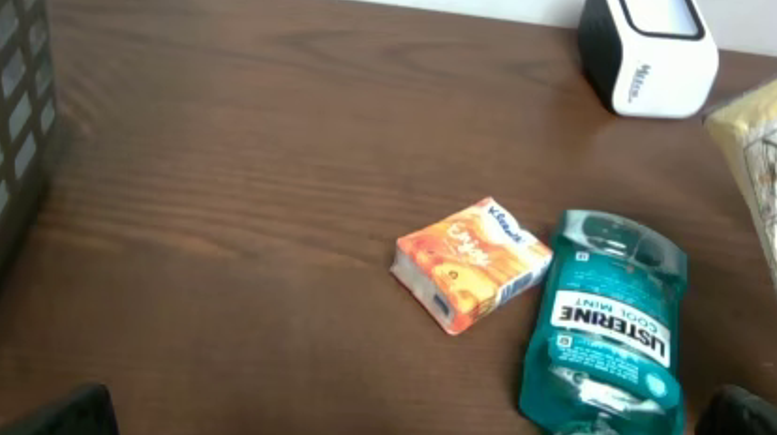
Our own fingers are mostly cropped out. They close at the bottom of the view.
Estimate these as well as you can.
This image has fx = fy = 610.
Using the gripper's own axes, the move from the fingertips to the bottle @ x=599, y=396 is 8.3 cm to the right, 11.3 cm down and 12.4 cm forward.
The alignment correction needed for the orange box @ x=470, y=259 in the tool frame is 3.5 cm to the right and 9.2 cm down.
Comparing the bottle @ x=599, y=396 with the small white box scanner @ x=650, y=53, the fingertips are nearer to the bottle.
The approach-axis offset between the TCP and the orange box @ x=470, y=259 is 20.0 cm.
